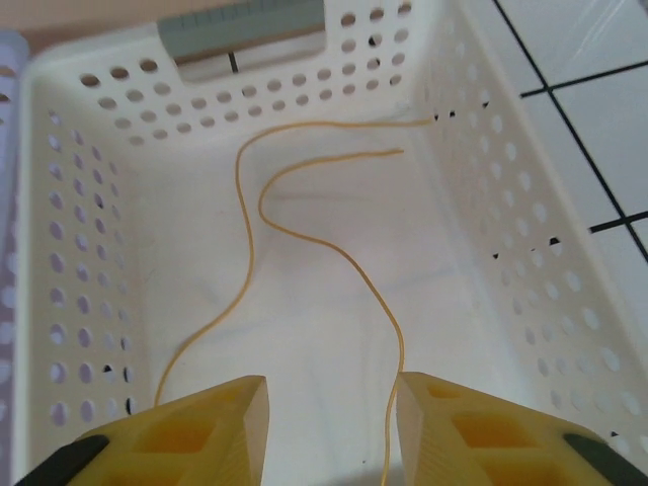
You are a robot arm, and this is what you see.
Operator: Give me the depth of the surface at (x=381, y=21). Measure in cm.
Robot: 20.5 centimeters
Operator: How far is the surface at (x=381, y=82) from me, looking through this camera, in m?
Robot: 0.242 meters
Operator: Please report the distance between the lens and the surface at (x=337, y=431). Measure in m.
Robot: 0.199 meters
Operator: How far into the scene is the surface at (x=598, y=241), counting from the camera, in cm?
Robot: 22.9 centimeters
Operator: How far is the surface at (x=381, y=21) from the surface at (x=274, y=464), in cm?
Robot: 22.9 centimeters
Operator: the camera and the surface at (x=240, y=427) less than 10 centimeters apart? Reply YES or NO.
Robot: YES
